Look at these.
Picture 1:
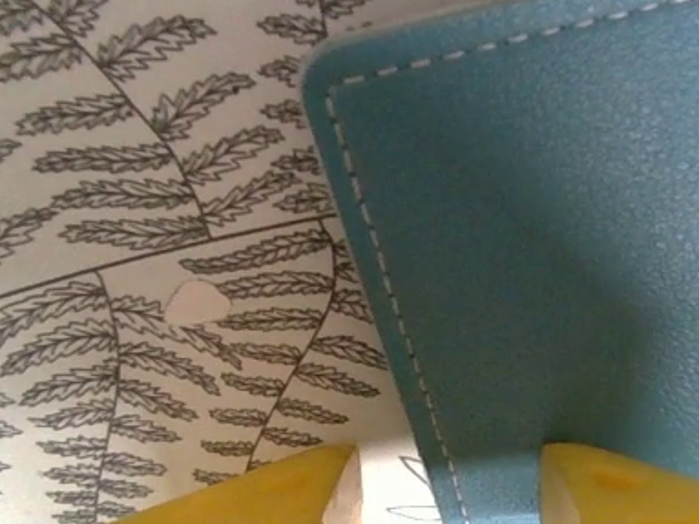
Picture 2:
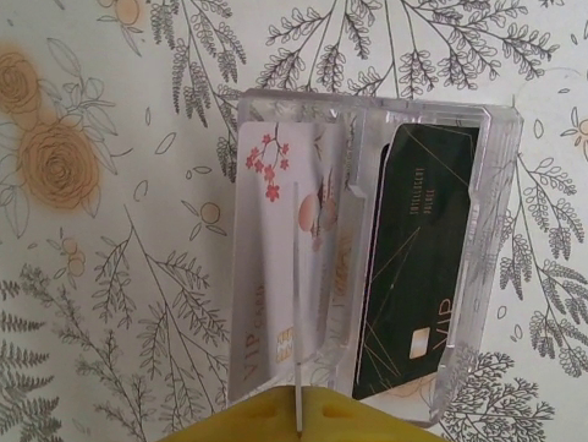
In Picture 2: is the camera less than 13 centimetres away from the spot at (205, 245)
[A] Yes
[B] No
B

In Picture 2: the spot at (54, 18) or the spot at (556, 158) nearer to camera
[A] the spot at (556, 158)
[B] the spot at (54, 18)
A

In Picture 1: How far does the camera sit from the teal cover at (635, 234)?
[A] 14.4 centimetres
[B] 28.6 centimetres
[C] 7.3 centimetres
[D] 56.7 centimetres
C

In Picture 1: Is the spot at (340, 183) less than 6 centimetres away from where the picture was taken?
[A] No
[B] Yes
A

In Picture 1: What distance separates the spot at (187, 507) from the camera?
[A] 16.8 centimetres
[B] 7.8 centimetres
B

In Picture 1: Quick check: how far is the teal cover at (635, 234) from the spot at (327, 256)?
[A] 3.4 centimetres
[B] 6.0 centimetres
A

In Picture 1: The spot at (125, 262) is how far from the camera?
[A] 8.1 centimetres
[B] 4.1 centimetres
A

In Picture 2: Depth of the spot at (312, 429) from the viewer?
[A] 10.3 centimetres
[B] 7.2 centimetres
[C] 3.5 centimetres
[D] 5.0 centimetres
B

